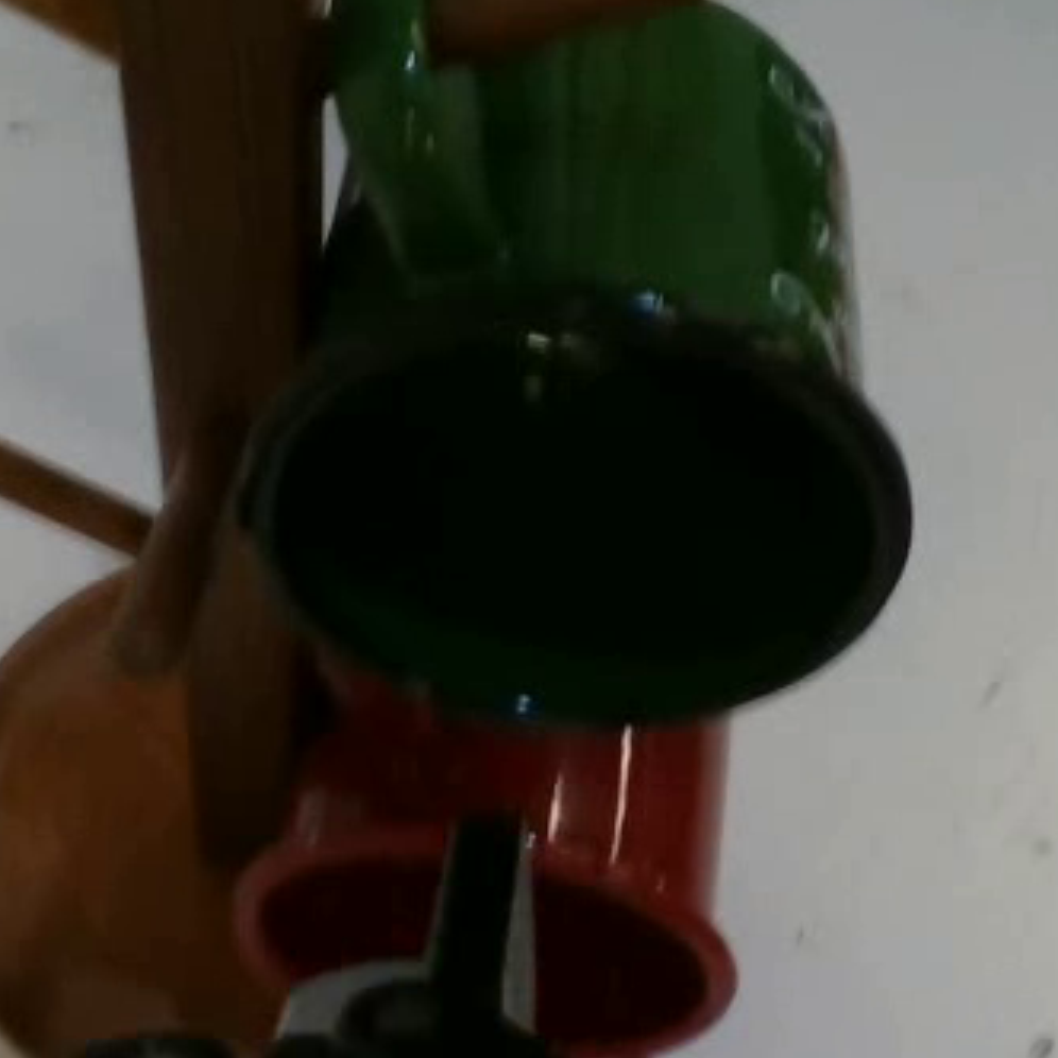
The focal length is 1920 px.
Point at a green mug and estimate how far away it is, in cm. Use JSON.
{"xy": [578, 479], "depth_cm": 29.0}
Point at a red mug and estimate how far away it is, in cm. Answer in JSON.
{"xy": [619, 807], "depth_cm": 34.2}
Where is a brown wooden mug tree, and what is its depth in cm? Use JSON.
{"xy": [119, 766], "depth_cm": 45.9}
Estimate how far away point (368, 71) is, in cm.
22.9
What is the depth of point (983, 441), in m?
0.56
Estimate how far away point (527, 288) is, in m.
0.23
